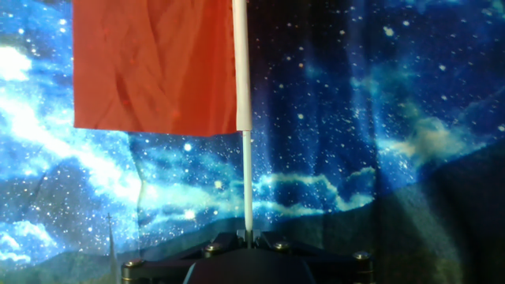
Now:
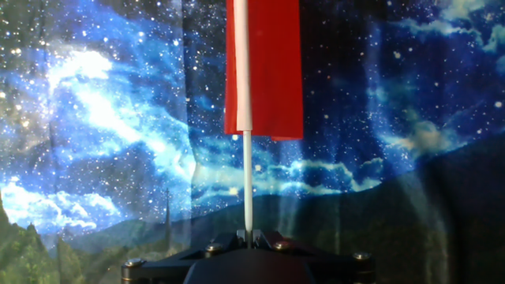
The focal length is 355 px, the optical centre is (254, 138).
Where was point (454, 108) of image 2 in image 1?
[468, 99]
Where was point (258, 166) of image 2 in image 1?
[218, 183]
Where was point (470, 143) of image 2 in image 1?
[490, 144]
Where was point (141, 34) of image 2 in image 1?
[63, 22]
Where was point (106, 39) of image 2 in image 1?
[21, 31]
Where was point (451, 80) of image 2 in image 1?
[462, 62]
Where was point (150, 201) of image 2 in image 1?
[89, 229]
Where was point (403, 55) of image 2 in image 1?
[397, 32]
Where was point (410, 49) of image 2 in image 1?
[406, 23]
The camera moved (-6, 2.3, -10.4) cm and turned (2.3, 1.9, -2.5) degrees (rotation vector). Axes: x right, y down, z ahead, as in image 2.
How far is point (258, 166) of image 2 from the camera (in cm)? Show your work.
Same point in image 1: (218, 183)
Lens distortion: small
Without the rotation = (218, 183) rotated by (-2.3, -1.9, 2.5) degrees = (204, 196)
Parallax in x = 204 − 258 = -54 px
Pixels from centre = 204 − 254 = -50 px
Depth = (focal length × move right − pixels from centre × move ahead) / parallax = (355 × (-6) − (-50) × (-10.4)) / (-54) = (-2130 − 520) / (-54) = -2650 / (-54) = 49.1 cm
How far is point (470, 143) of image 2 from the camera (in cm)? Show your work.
Same point in image 1: (490, 144)
Lens distortion: small
Without the rotation = (490, 144) rotated by (-2.3, -1.9, 2.5) degrees = (473, 168)
Parallax in y = 168 − 143 = 25 px
Pixels from centre = 168 − 138 = 30 px
Depth = (focal length × move down − pixels from centre × move ahead) / parallax = (355 × 2.3 − 30 × (-10.4)) / 25 = (816.5 − (-312)) / 25 = 1128.5 / 25 = 45.1 cm
